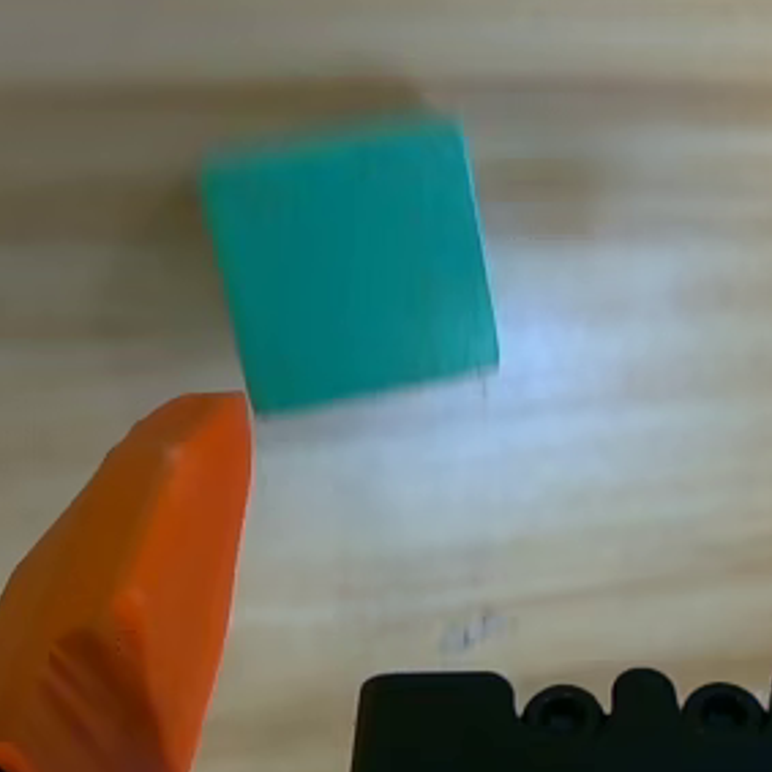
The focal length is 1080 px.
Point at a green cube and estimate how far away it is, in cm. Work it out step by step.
Pixel: (350, 260)
Endpoints: (326, 132), (379, 394)
Span in the image = √((379 - 326)² + (394 - 132)²) = 267 px
True span ≈ 4.1 cm
Depth = focal length · true span / span in the image = 1080 · 4.1 / 267 = 16.6 cm
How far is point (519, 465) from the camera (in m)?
0.224
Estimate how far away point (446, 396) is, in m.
0.216
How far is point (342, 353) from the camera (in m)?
0.167
